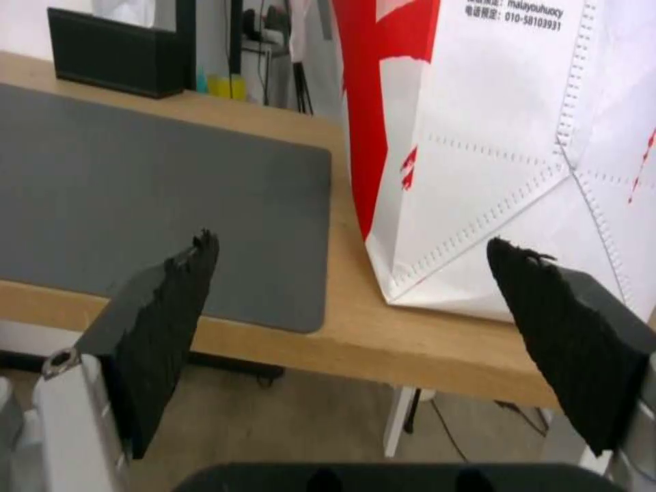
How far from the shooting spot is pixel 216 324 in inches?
8.32

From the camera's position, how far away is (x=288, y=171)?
45.0cm

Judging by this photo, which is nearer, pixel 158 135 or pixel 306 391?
pixel 158 135

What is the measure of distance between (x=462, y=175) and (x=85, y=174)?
1.188 ft

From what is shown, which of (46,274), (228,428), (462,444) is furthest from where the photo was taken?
(462,444)

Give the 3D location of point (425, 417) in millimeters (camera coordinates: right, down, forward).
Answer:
(381, 505, 1297)

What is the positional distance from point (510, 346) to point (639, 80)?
147 millimetres

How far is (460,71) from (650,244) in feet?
0.515

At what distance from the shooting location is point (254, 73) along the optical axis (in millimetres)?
1665

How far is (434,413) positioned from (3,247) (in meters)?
1.367

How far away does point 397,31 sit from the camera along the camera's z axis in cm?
22.5

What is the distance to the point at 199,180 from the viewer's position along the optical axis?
1.246 feet

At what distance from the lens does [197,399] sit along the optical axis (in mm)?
1154

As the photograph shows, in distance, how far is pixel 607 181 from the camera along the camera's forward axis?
212mm

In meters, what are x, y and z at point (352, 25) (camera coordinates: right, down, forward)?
(0.019, -0.132, 0.262)

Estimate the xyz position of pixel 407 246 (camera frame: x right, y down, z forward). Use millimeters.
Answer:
(57, 0, 237)

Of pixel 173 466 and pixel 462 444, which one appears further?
pixel 462 444

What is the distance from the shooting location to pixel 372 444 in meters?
1.168

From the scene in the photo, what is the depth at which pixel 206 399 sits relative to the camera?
1.161m

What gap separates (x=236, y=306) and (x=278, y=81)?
1.995 metres

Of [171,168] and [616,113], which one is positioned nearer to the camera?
[616,113]

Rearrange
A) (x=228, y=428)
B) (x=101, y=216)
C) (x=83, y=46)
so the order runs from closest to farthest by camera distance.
(x=101, y=216) < (x=83, y=46) < (x=228, y=428)

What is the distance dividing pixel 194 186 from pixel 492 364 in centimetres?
31.6
